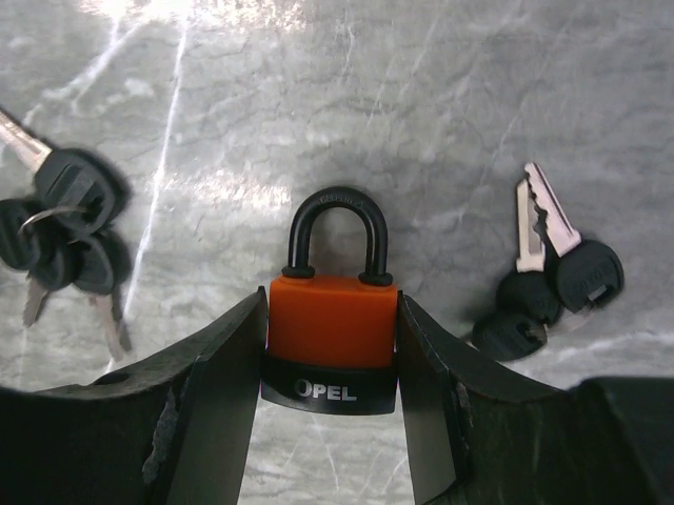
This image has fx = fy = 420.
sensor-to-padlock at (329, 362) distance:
13.0 centimeters
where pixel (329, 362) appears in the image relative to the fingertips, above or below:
below
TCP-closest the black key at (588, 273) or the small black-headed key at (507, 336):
the small black-headed key
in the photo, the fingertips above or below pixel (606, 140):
below
